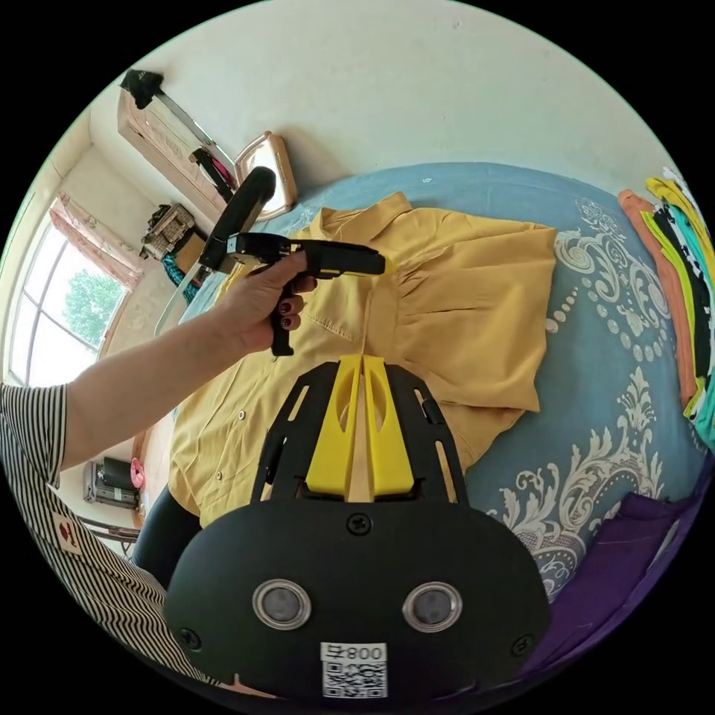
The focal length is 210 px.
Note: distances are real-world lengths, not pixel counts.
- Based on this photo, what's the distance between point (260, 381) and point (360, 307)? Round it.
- Best guess: 19 centimetres.
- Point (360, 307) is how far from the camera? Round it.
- It's about 28 centimetres away.
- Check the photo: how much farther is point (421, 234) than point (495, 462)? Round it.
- It's 14 centimetres deeper.
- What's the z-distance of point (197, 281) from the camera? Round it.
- Around 178 centimetres.
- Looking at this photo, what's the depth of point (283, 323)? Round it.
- Looks like 20 centimetres.
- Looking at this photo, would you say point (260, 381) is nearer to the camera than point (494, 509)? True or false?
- false
